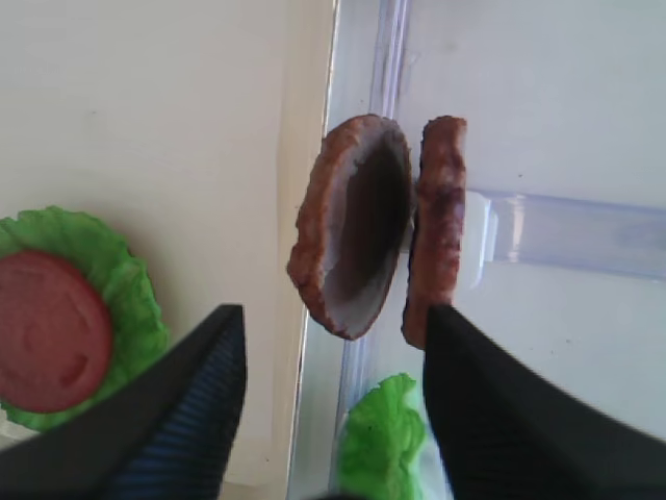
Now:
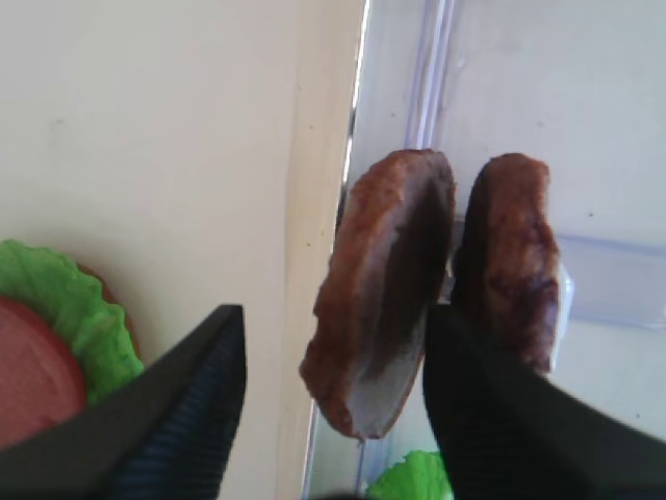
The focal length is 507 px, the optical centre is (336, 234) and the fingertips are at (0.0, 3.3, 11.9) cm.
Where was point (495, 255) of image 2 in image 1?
[422, 174]
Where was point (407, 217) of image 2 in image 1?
[364, 158]
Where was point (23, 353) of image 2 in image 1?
[61, 300]
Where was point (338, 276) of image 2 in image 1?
[312, 195]
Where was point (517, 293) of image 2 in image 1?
[435, 197]
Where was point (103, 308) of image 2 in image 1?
[129, 261]
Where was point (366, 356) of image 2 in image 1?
[334, 255]
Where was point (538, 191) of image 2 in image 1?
[455, 134]
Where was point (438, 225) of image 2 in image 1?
[395, 178]
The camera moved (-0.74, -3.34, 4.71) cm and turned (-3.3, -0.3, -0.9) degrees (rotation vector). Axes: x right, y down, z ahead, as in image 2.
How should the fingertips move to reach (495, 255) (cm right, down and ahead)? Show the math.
Same point in image 1: (422, 174)
Lens distortion: small
With the camera's turn undone = (422, 174) rotated by (3.3, 0.3, 0.9) degrees = (427, 145)
Shift in y = 145 - 255 = -110 px
Pixels from centre = 145 - 234 = -89 px
Depth = (focal length × move down - pixels from centre × move ahead) / shift = (507 × (-3.34) - (-89) × 4.71) / (-110) = (-1693.38 - (-419.19)) / (-110) = -1274.19 / (-110) = 11.6 cm
Right of the camera = (x - centre x) × depth / focal length = (495 - 336) × 11.6 / 507 = 3.6 cm
Down from the camera = (y - centre y) × depth / focal length = (255 - 234) × 11.6 / 507 = 0.5 cm
From the fingertips = (right, down, depth) - fingertips = (3.6, 0.5, 11.6) - (0.0, 3.3, 11.9) = (3.6, -2.8, -0.3) cm
Would closing now pinch that exact spot? no
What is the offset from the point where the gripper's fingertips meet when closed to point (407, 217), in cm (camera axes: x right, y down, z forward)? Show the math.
Same point in image 1: (364, 158)
Lens distortion: small
With the camera's turn undone = (364, 158) rotated by (3.3, 0.3, 0.9) degrees = (368, 128)
Shift in y = 128 - 217 = -89 px
Pixels from centre = 128 - 234 = -106 px
Depth = (focal length × move down - pixels from centre × move ahead) / shift = (507 × (-3.34) - (-106) × 4.71) / (-89) = (-1693.38 - (-499.26)) / (-89) = -1194.12 / (-89) = 13.4 cm
Right of the camera = (x - centre x) × depth / focal length = (407 - 336) × 13.4 / 507 = 1.9 cm
Down from the camera = (y - centre y) × depth / focal length = (217 - 234) × 13.4 / 507 = -0.4 cm
From the fingertips = (right, down, depth) - fingertips = (1.9, -0.4, 13.4) - (0.0, 3.3, 11.9) = (1.9, -3.7, 1.5) cm
Would closing now pinch that exact spot? no
